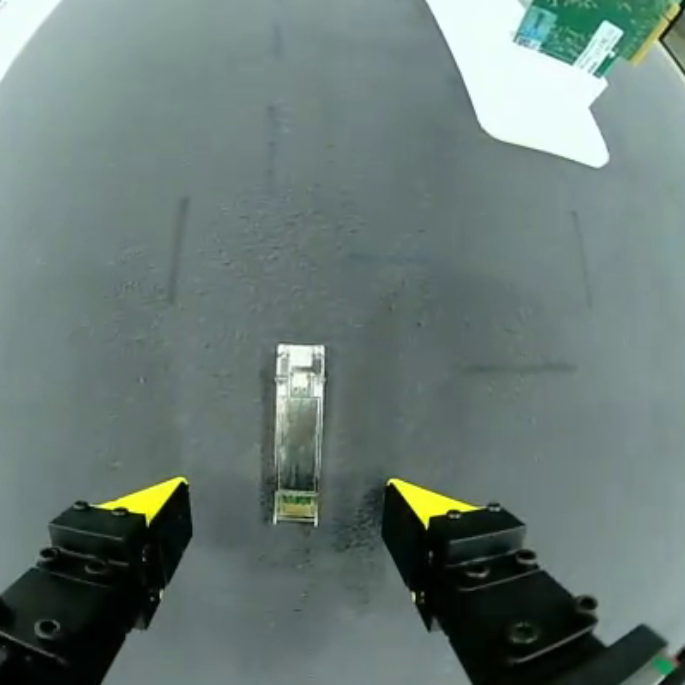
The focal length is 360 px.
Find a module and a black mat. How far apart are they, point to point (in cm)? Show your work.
Module: pixel (296, 431), depth ≈ 11.0 cm
Black mat: pixel (395, 242), depth ≈ 11.8 cm
Offset in the image plane ≈ 7.1 cm
Depth offset = 11.8 - 11.0 = 0.8 cm
Straight-line distance = √(offset in the image plane² + depth offset²) = √(7.1² + 0.8²) = 7.1 cm
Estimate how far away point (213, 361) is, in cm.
11.7
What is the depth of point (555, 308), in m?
0.112
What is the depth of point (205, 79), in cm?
13.1
